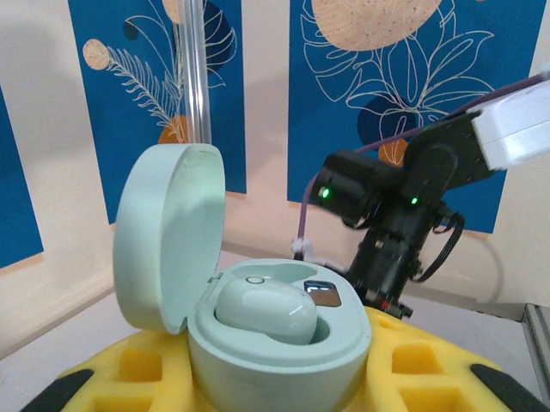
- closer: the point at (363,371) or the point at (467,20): The point at (363,371)
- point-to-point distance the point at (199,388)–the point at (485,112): 0.299 metres
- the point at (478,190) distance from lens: 0.606 metres
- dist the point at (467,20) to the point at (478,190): 0.289 metres
